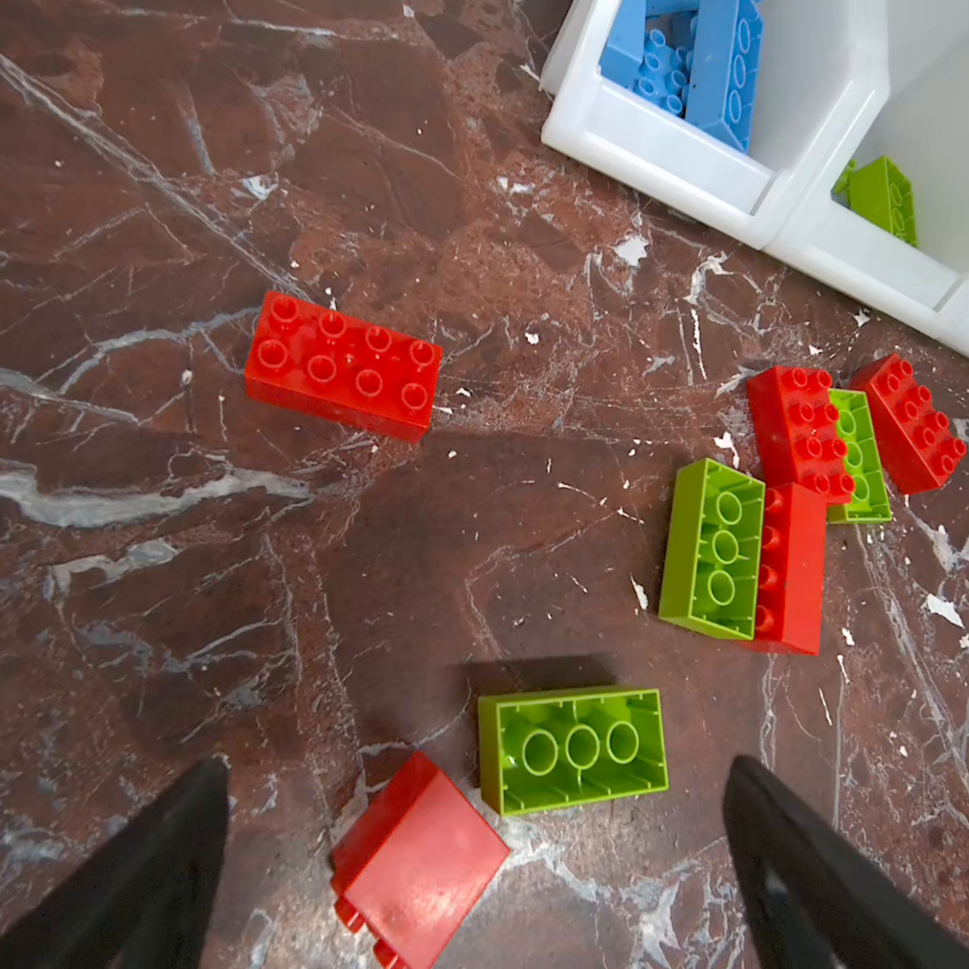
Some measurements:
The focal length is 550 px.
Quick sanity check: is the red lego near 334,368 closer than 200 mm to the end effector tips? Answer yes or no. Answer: yes
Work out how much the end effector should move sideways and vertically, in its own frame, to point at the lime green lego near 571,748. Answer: right by 36 mm; down by 77 mm
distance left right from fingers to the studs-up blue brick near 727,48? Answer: right by 120 mm
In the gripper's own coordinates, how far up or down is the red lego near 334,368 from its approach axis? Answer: up by 38 mm
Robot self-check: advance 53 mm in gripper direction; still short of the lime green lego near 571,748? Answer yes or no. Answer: yes
